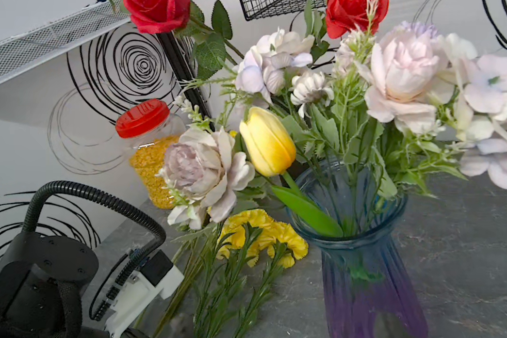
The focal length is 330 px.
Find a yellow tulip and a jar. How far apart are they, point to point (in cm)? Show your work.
Yellow tulip: at (269, 144), depth ≈ 21.7 cm
Jar: at (150, 128), depth ≈ 63.9 cm
Offset in the image plane ≈ 25.5 cm
Depth offset = 63.9 - 21.7 = 42.2 cm
Straight-line distance = √(offset in the image plane² + depth offset²) = √(25.5² + 42.2²) = 49.3 cm
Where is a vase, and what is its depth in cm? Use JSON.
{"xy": [367, 282], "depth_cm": 27.7}
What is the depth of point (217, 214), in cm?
22.2
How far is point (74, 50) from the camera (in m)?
0.712
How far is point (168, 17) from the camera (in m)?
0.293
